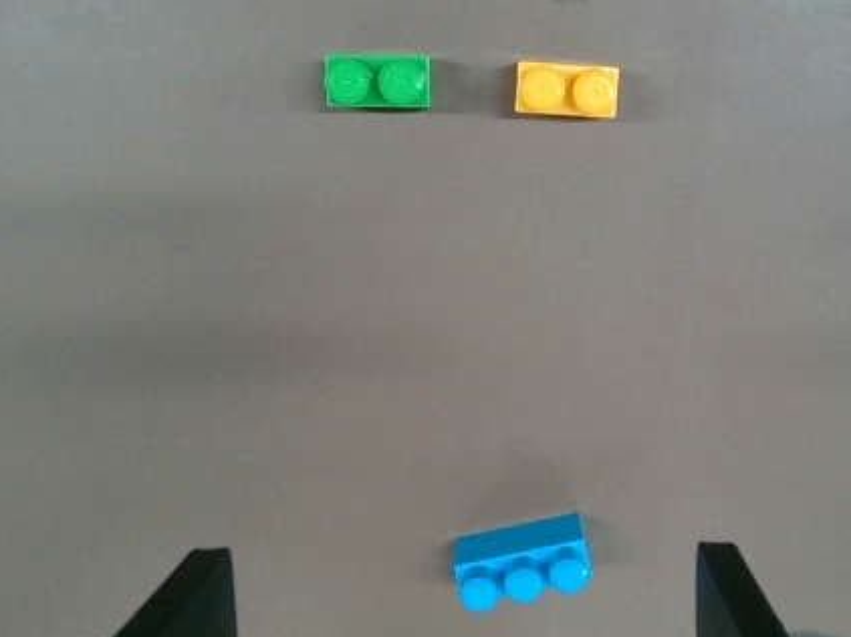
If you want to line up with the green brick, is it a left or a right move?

left

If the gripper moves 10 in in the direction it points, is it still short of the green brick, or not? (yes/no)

Yes.

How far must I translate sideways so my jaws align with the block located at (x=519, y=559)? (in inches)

right 0.4

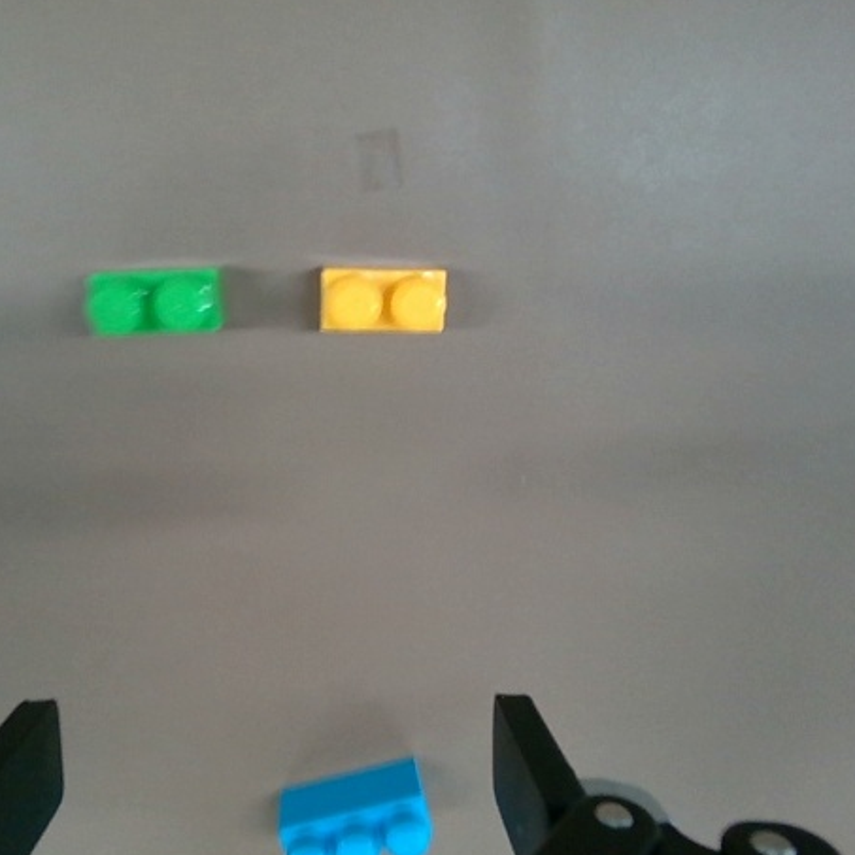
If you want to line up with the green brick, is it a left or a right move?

left

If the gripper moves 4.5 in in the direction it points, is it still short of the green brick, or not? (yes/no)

Yes.

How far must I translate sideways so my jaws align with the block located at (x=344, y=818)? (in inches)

right 0.8

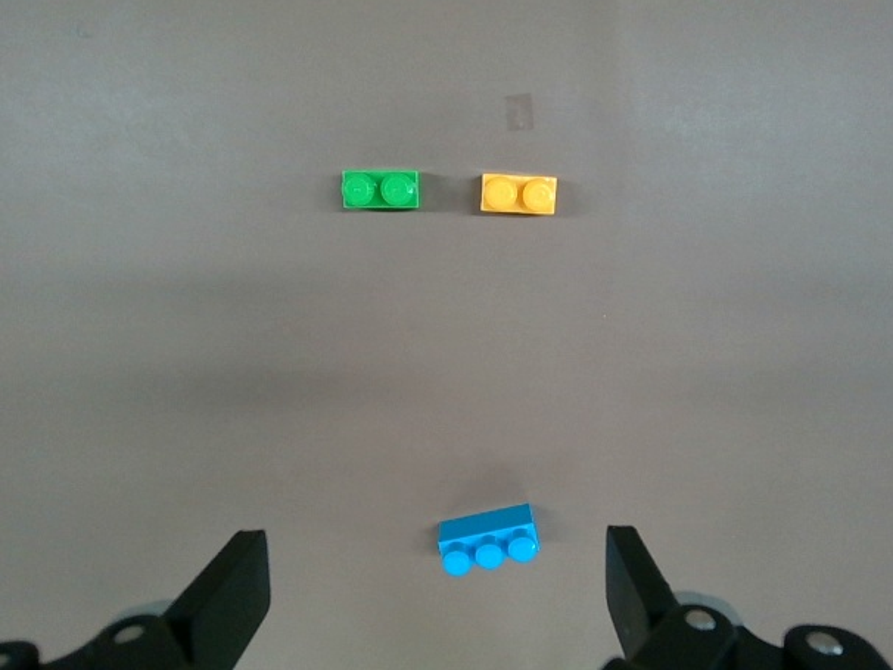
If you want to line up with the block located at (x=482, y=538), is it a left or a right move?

right

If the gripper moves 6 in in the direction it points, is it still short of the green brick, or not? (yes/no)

Yes.

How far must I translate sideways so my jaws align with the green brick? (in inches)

left 3.2

